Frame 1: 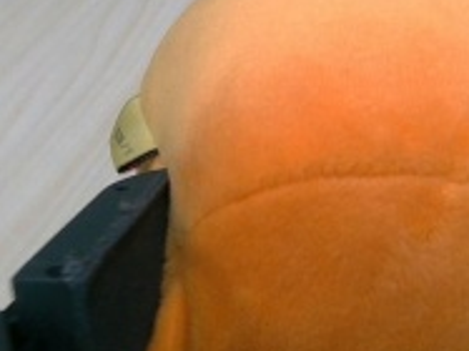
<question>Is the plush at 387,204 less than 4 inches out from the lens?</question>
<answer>Yes</answer>
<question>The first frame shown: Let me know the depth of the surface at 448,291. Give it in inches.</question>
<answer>2.8</answer>
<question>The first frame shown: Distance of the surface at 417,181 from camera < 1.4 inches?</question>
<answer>No</answer>
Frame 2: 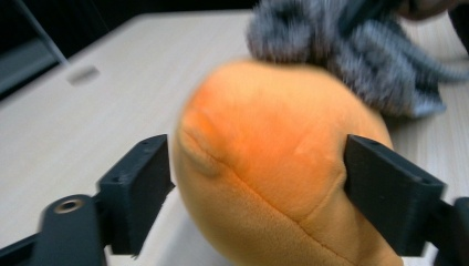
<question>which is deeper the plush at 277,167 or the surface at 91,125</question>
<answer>surface at 91,125</answer>
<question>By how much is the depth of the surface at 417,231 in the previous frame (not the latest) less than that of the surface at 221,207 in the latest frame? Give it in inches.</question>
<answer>1.1</answer>
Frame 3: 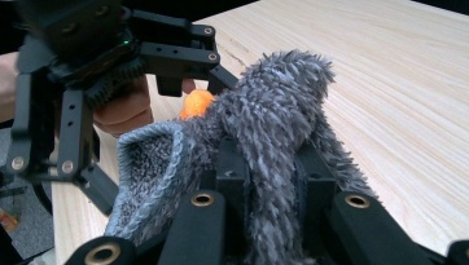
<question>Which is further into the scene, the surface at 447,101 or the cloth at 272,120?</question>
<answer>surface at 447,101</answer>
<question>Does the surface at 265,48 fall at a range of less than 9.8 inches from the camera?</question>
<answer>No</answer>
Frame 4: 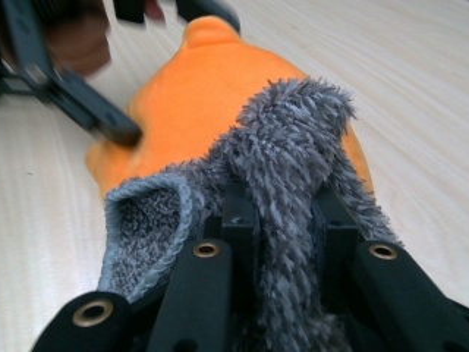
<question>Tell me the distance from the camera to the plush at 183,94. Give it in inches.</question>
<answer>5.5</answer>
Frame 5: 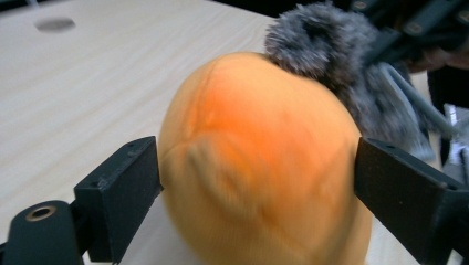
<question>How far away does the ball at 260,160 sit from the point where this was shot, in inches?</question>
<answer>3.4</answer>
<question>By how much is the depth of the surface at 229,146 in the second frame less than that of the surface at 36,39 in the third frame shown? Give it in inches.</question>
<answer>2.5</answer>
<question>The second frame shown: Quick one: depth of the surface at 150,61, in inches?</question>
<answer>15.4</answer>
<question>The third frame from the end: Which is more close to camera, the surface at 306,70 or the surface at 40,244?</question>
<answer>surface at 306,70</answer>
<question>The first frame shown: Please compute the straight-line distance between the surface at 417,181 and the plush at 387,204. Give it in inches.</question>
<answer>0.2</answer>
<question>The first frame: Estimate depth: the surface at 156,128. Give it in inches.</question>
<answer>3.9</answer>
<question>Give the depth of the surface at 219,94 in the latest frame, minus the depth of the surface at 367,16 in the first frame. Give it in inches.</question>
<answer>1.2</answer>
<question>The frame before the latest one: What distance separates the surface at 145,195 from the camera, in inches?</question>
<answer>3.9</answer>
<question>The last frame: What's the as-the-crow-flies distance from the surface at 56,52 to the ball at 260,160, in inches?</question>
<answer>13.5</answer>
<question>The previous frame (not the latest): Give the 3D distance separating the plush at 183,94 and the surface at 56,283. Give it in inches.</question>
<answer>5.3</answer>
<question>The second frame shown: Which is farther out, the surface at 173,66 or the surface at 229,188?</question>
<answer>surface at 173,66</answer>
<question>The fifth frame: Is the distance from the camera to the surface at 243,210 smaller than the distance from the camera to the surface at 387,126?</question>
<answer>Yes</answer>
